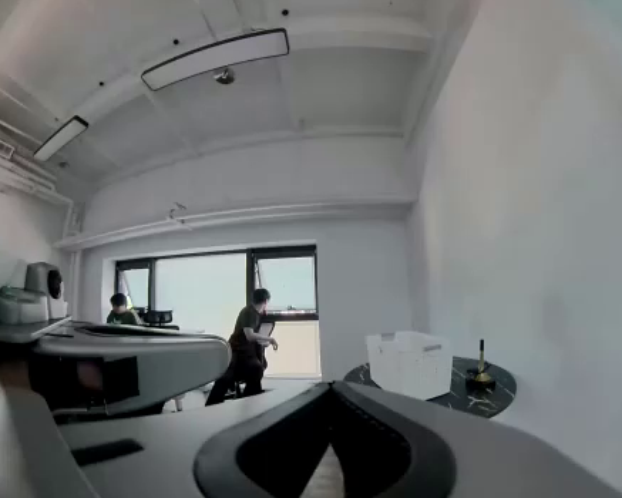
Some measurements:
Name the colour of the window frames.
Black
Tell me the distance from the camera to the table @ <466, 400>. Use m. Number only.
0.53
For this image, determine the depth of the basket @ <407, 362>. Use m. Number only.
0.62
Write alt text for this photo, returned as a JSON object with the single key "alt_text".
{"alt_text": "Wide-angle view of a white-walled room with two people near the windows, a curved desk on the left and a white bin on a dark round table on the right."}
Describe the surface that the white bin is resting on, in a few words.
A dark, marble-patterned round tabletop
